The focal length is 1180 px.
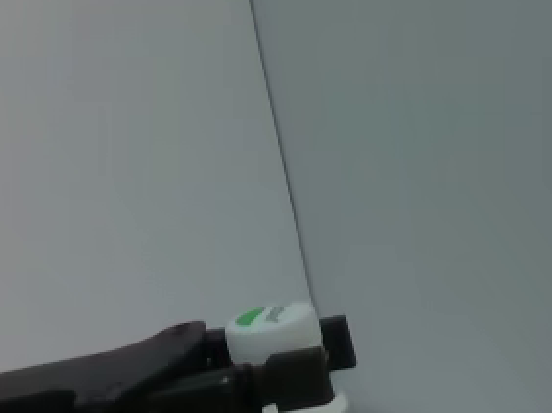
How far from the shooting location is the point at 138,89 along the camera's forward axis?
0.885 metres

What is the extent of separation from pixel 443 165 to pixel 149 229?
24.8cm

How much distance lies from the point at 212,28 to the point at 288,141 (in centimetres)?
10.5

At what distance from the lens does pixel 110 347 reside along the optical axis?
0.881 metres

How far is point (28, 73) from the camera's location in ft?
2.783

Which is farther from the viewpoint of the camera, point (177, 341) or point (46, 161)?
point (46, 161)

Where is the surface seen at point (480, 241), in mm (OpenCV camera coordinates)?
(127, 22, 734)

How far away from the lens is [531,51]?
0.652 meters

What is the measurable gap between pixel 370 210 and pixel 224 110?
0.501 ft

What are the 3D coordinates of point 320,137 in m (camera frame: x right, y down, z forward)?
(0.033, -0.051, 0.879)

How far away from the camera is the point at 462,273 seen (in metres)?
0.759

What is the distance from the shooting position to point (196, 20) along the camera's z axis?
0.905m

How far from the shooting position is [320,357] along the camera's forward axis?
410mm

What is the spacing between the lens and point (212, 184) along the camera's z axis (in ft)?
2.994

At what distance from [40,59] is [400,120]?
0.863ft

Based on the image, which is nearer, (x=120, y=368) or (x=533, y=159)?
(x=120, y=368)

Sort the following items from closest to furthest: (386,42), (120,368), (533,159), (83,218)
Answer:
1. (120,368)
2. (533,159)
3. (386,42)
4. (83,218)

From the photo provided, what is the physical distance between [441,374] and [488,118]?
20.1cm

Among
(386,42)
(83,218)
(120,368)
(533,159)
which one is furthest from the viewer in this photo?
(83,218)

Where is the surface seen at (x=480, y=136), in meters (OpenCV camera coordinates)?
(0.124, -0.043, 0.709)

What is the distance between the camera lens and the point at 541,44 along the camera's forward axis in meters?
0.643

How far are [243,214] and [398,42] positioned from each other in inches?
8.79
